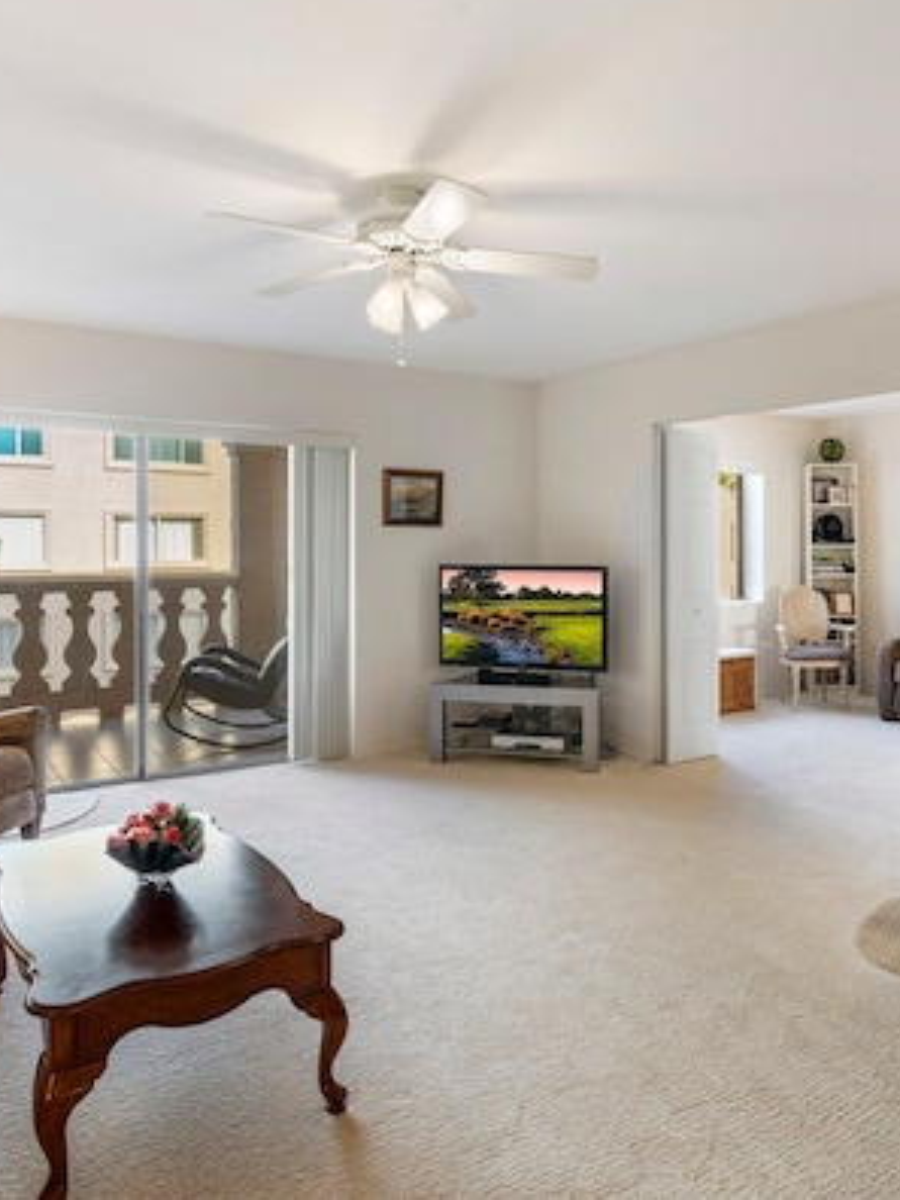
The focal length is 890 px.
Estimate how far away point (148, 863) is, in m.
2.230
